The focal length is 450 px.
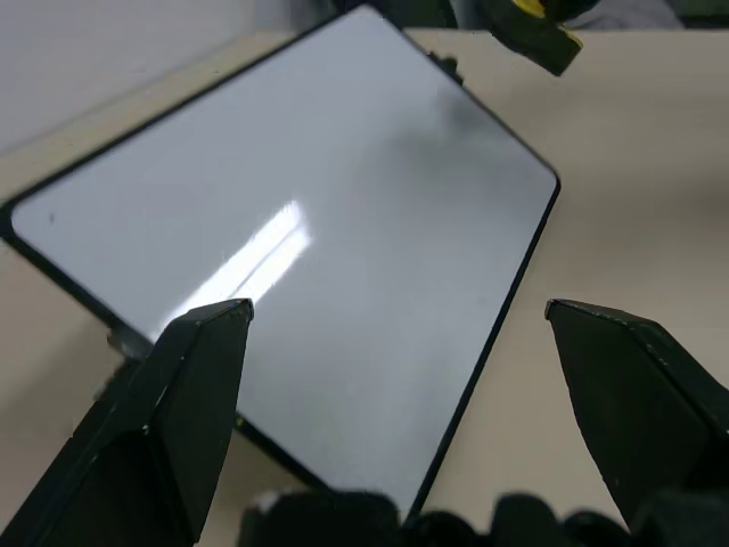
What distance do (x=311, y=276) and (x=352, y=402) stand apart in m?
0.060

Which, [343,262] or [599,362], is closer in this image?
[599,362]

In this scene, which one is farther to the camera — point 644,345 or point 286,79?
point 286,79

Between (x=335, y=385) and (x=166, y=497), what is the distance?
0.133m

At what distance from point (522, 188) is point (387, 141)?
10.1cm

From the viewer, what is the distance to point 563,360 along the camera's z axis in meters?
0.097

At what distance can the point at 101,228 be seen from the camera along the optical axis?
178 mm

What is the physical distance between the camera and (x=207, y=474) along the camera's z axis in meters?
0.073

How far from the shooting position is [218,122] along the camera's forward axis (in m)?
0.221

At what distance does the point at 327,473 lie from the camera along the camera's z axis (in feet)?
0.582

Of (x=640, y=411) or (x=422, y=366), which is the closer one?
(x=640, y=411)

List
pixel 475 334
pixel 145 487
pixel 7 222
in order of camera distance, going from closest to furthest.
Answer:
pixel 145 487
pixel 7 222
pixel 475 334

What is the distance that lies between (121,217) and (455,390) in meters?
0.166

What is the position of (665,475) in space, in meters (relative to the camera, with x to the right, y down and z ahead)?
(0.043, 0.029, 0.064)

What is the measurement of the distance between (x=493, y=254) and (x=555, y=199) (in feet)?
0.293

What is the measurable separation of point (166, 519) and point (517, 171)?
300mm

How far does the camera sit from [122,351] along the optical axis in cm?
17.3

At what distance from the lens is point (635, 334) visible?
2.89 inches

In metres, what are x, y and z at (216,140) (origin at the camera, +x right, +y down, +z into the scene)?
(-0.072, -0.065, 0.216)

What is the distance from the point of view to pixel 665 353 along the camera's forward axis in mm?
69

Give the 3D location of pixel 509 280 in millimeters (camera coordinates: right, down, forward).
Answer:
(82, 3, 255)

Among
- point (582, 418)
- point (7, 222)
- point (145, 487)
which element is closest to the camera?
point (145, 487)

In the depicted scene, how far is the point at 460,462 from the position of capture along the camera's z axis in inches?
7.97
